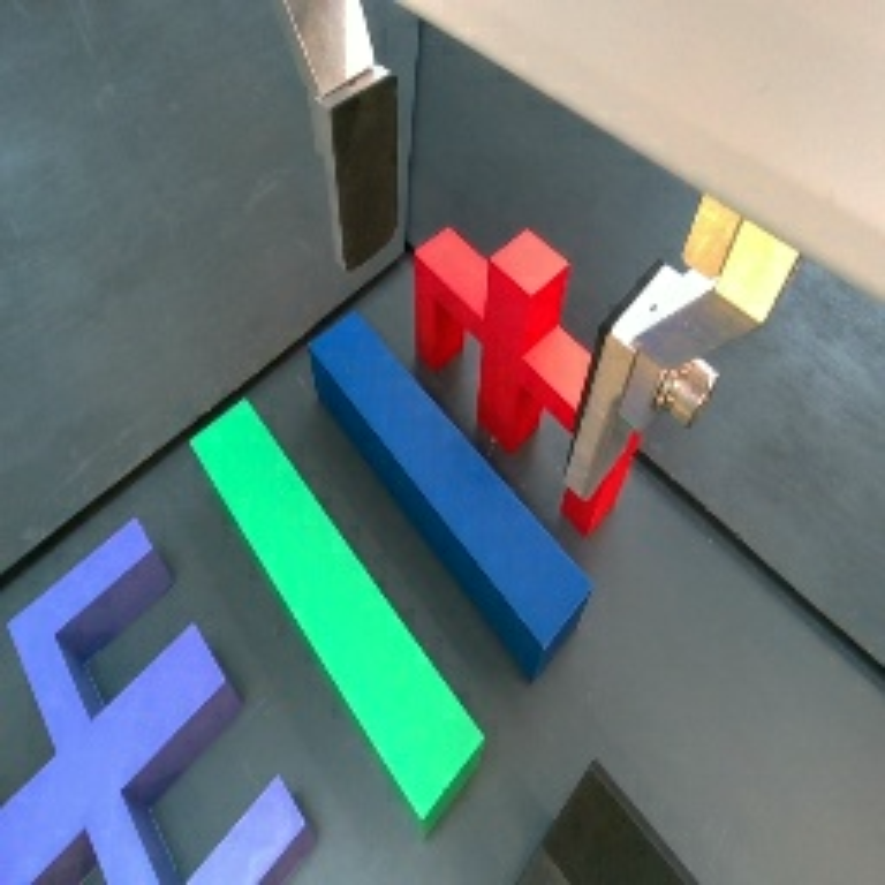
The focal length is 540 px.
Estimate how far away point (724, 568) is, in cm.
31.1
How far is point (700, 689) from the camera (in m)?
0.28
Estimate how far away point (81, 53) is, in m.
0.31
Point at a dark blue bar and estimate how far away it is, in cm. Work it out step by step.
Location: (506, 561)
Opposite edges: (412, 517), (484, 464)
Size in pixels = sqrt((484 - 412)**2 + (517 - 464)**2) = 89 px
True size ~ 4.8 cm
Distance from the camera = focal length * true size / size in pixels = 540 * 4.8 / 89 = 29.1 cm
